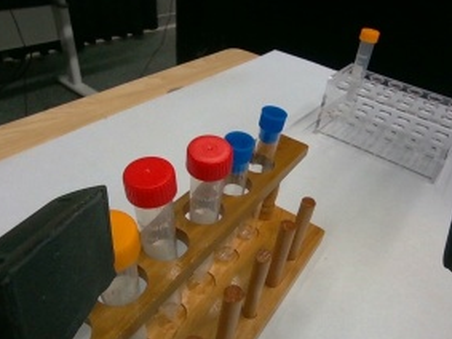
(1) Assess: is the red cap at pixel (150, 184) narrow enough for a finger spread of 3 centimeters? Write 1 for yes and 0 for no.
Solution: 1
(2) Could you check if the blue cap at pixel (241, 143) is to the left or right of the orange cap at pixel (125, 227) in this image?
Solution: Right
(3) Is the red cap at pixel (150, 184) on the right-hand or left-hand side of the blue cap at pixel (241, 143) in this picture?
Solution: Left
